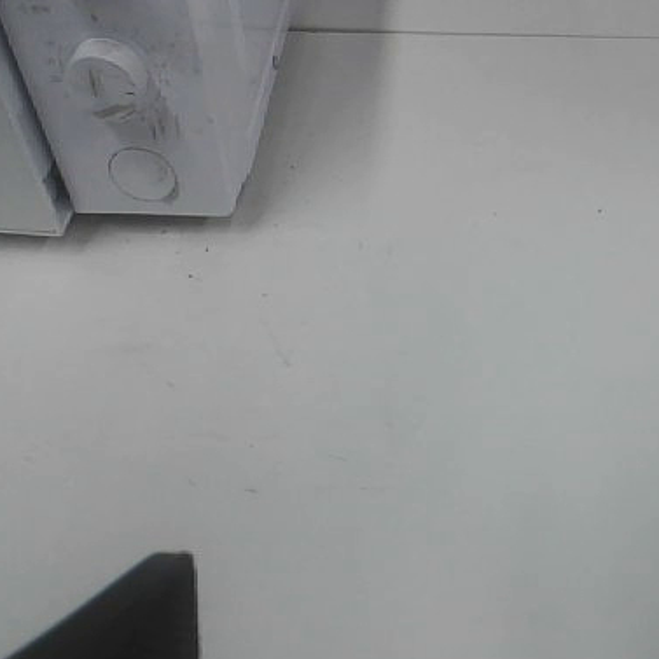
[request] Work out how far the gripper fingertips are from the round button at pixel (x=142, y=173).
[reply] 43.7 centimetres
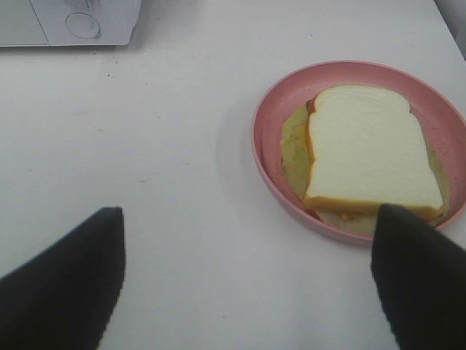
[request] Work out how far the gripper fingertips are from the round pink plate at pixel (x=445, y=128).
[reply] 37.4 centimetres
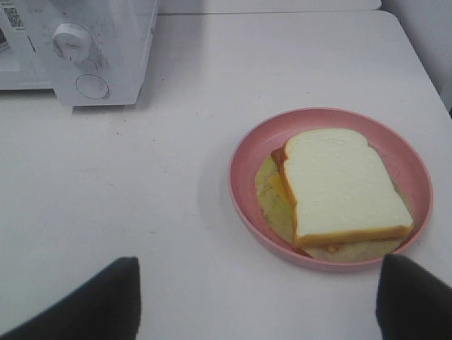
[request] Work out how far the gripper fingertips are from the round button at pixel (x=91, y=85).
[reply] 43.7 centimetres
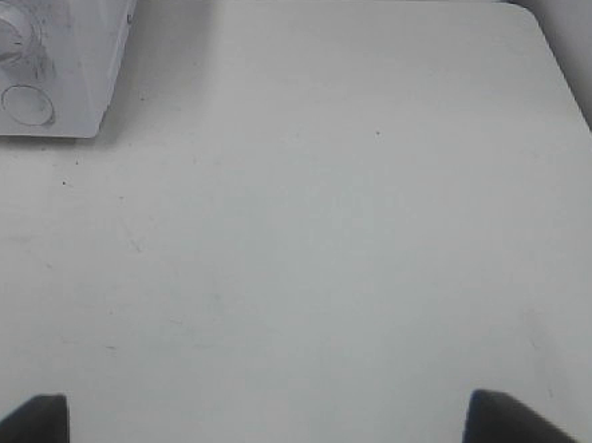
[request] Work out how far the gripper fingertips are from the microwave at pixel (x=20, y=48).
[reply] 39.8 centimetres
